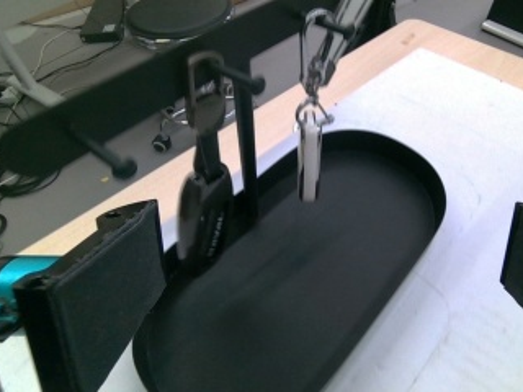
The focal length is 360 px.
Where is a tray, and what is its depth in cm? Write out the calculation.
Pixel: (344, 270)
Endpoints: (238, 237), (362, 336)
Size in the image = sqrt((362 - 238)^2 + (336 - 237)^2) = 159 px
Physical size ≈ 13.3 cm
Depth = focal length * physical size / size in the image = 360 * 13.3 / 159 = 30.1 cm
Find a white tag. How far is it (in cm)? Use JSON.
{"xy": [308, 160], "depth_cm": 25.4}
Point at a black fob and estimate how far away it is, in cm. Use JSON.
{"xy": [203, 216], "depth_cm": 22.3}
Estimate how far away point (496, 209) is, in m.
0.339
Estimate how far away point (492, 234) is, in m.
0.323
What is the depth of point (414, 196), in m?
0.348
